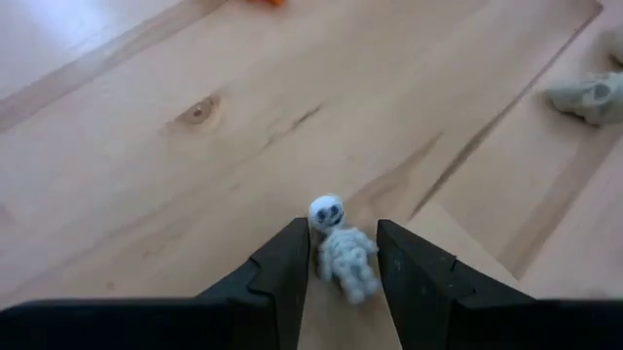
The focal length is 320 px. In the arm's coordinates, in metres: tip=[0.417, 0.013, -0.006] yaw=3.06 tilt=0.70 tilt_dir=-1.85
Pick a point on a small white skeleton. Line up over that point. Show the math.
Small white skeleton: at (343, 255)
Going straight down, the gripper lands at: (343, 232)
Gap right in the picture ~ -0.002 m
Gap up in the picture ~ -0.008 m
Picture right, in the arm's axes = (cos(yaw), sin(yaw)) = (cos(3.06), sin(3.06)) = (-0.997, 0.082)
Picture up, in the arm's axes = (-sin(yaw), cos(yaw)) = (-0.082, -0.997)
Move = gap right * picture right + gap up * picture up = -0.002 * (-0.997, 0.082) + (-0.008) * (-0.082, -0.997) = (0.003, 0.008) m
Goal = tip + move = (0.417, 0.013) + (0.003, 0.008) = (0.420, 0.021) m
Length of the move = sqrt(0.003**2 + 0.008**2) = 0.009 m
Lined up already (within 0.02 m)? 0.009 < 0.02, so yes
